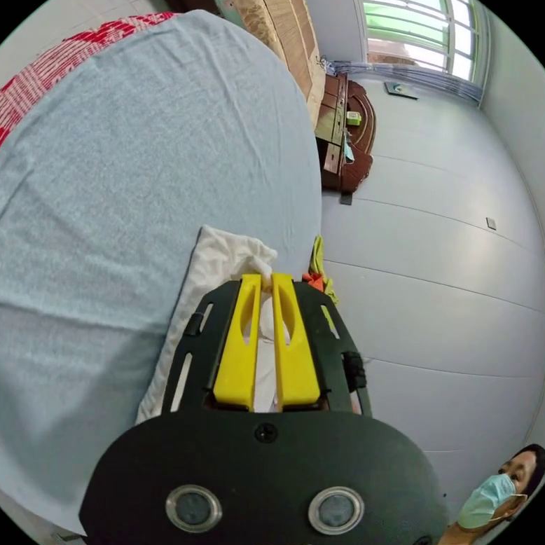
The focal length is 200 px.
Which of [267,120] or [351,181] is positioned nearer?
[267,120]

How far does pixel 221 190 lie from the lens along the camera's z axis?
0.232m

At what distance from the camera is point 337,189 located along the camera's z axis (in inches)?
60.33

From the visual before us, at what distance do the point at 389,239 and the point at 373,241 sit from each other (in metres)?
0.128

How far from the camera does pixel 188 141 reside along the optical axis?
0.533 feet

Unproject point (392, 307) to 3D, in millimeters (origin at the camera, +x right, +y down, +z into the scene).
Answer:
(810, 226, 1174)

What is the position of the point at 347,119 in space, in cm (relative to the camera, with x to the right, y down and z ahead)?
(80.5, -163.9, 165.8)

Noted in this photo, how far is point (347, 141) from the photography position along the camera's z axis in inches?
62.08

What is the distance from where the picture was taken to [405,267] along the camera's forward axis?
121.6 cm

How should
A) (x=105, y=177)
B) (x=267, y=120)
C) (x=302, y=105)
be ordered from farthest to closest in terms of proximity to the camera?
(x=302, y=105)
(x=267, y=120)
(x=105, y=177)

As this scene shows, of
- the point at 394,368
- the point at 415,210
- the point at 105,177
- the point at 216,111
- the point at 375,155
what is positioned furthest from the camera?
the point at 375,155

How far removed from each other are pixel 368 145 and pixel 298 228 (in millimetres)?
1679

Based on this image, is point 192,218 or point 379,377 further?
point 379,377

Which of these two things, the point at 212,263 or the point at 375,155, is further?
the point at 375,155

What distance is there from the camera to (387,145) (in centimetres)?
155.6

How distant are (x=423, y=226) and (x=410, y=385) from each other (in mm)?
1158

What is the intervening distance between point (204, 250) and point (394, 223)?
5.105 ft

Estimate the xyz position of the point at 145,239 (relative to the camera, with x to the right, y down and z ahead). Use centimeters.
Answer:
(-10.7, -2.9, 14.5)

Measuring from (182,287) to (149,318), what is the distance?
50 mm

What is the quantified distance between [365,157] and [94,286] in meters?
2.006

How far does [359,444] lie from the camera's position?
4.0cm

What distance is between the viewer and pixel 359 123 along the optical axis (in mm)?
1671

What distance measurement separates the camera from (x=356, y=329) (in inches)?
47.53
